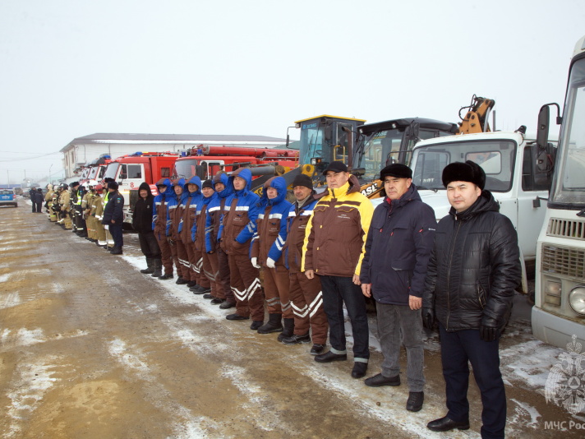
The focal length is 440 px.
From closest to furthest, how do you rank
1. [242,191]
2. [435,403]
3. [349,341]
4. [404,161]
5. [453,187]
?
[453,187] → [435,403] → [349,341] → [242,191] → [404,161]

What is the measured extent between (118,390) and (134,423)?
2.18 feet

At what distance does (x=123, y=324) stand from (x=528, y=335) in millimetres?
5153

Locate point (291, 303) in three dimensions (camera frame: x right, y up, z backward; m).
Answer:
(-0.02, -1.00, -5.29)

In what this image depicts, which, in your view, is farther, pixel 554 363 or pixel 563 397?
pixel 554 363

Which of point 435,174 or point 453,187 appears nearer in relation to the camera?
point 453,187

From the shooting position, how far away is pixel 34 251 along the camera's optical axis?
13.1 metres

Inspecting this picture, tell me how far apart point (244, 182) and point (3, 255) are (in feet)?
32.1

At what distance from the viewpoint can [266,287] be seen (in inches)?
223

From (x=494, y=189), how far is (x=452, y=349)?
295 centimetres

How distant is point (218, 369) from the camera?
4.48 meters

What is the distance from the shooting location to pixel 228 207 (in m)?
6.38

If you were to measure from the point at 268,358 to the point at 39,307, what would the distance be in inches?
168

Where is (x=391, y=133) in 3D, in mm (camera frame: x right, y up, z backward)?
(1915, 1664, -8658)

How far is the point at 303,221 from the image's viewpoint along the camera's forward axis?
16.1 ft

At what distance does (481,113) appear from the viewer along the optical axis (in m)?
7.09

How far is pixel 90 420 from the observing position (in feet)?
11.5

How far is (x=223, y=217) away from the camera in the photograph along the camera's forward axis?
6.39m

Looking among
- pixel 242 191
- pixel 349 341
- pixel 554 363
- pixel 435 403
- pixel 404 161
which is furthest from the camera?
pixel 404 161

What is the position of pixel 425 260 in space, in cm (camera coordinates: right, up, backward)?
(105, -32, -356)

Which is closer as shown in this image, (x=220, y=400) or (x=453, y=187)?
(x=453, y=187)

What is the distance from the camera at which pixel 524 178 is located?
17.9 feet

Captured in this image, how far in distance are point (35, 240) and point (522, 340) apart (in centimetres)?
1595
